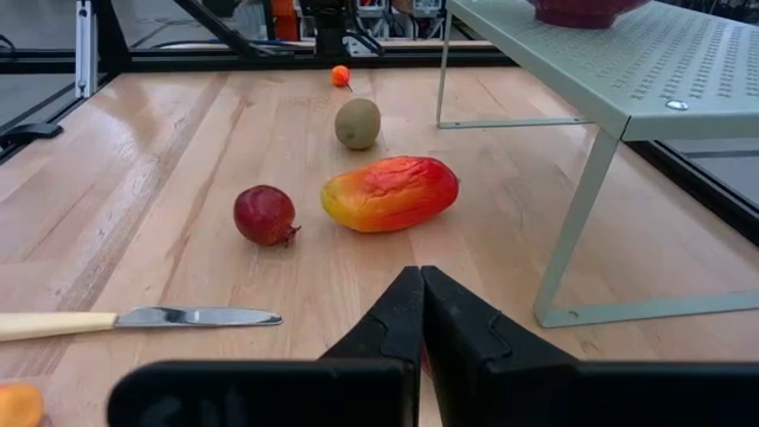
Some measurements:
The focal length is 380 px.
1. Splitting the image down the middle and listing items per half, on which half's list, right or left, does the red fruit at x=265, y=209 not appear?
right
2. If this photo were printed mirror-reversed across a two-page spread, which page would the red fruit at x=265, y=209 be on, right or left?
right
